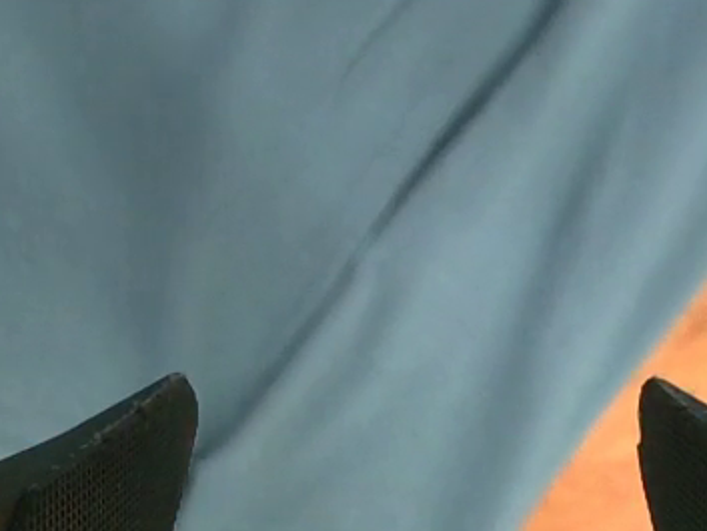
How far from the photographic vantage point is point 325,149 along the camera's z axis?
9.13 inches

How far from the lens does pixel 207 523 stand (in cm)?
26.5

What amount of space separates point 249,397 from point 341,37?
11.5 cm

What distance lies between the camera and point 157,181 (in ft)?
0.74

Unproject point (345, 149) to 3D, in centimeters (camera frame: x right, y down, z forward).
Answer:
(-0.2, -3.4, 23.3)

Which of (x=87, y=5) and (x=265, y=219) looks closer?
(x=87, y=5)

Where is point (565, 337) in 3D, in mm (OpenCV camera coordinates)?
(75, 26, 272)

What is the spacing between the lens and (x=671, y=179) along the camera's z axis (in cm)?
26.0

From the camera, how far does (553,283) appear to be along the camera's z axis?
0.26 m

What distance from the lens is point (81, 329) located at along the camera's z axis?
23.7 centimetres

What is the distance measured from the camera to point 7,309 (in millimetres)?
231

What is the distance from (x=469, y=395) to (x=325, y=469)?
0.184ft

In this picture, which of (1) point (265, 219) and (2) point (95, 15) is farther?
(1) point (265, 219)

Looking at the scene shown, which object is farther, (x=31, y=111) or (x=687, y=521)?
(x=31, y=111)

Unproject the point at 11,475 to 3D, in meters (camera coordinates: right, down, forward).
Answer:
(-0.042, 0.026, 0.099)

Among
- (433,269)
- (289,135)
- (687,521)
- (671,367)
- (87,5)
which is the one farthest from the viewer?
(671,367)

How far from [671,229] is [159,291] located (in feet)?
0.57

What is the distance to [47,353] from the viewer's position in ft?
0.78

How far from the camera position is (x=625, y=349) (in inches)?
10.97

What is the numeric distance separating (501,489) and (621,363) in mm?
65

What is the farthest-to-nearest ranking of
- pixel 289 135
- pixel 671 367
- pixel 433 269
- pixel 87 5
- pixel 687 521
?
pixel 671 367, pixel 433 269, pixel 289 135, pixel 87 5, pixel 687 521

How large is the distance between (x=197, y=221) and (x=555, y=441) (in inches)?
6.02

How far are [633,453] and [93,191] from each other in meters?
0.22
